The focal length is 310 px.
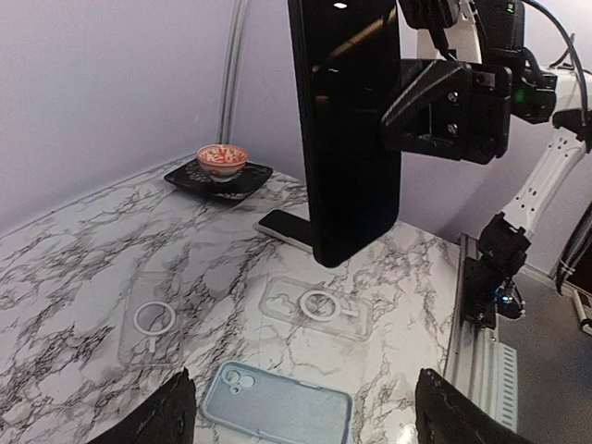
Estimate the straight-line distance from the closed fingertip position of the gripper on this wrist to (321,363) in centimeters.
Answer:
27.8

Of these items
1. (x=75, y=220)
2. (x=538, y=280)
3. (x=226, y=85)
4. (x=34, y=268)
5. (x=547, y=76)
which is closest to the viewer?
(x=547, y=76)

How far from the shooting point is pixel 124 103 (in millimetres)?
566

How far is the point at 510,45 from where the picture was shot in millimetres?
193

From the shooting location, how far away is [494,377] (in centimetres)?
35.5

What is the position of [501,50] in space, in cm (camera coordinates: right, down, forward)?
(16.8, -14.9, 19.5)

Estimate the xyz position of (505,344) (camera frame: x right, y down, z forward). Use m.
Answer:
(0.333, 0.190, 0.412)

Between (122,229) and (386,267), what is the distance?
0.464 metres

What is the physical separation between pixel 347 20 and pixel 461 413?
0.529ft

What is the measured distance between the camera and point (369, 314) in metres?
0.428

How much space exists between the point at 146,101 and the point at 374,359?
0.687 m

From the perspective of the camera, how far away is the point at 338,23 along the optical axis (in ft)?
0.409

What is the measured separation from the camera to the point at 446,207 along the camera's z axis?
70.3 centimetres

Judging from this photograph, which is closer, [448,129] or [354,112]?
[354,112]

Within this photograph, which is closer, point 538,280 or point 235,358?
point 235,358

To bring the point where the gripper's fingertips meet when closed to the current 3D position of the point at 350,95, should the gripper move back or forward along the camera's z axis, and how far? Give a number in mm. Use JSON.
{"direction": "forward", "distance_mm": 50}

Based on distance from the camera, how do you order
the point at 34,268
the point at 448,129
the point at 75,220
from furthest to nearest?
1. the point at 75,220
2. the point at 34,268
3. the point at 448,129

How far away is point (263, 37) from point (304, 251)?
605 mm

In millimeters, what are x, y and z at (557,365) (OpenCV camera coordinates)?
(442, 237, 378)

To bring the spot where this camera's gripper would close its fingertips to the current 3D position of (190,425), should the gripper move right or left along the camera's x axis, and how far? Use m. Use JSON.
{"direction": "left", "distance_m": 0.038}

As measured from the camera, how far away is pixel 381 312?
438 mm

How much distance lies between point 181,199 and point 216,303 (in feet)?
0.941

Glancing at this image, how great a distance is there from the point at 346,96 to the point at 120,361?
343mm

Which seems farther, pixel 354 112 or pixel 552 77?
pixel 552 77

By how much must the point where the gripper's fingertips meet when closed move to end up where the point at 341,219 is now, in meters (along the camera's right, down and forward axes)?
(0.020, -0.058, 0.074)

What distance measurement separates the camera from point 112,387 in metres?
0.262

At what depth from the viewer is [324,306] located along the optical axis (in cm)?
42.7
